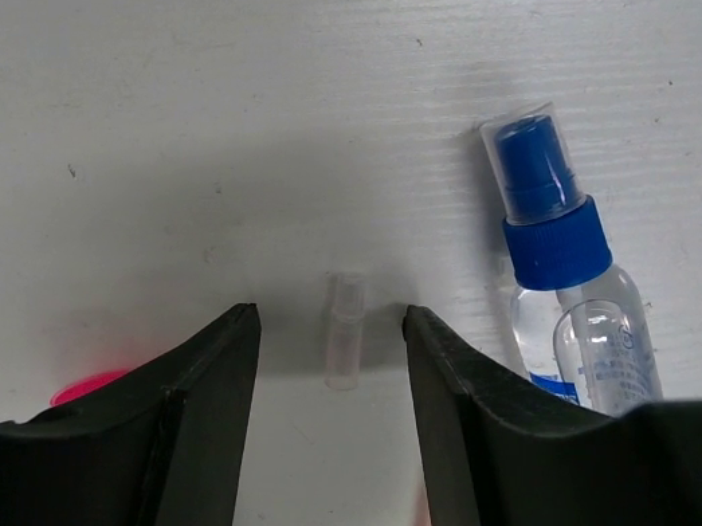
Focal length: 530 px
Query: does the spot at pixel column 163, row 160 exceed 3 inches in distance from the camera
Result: Yep.
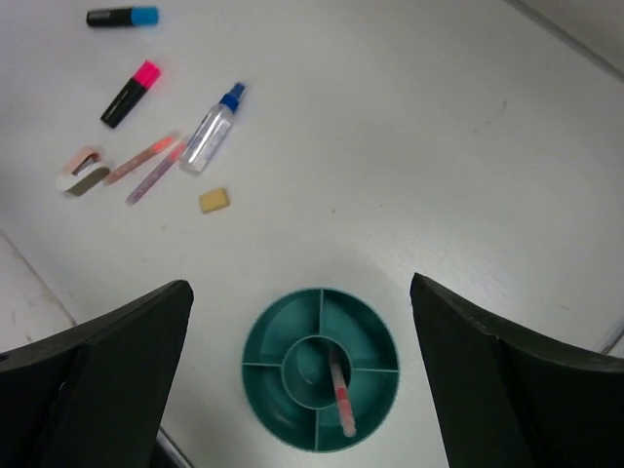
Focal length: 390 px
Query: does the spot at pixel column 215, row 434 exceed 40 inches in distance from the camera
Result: Nope.
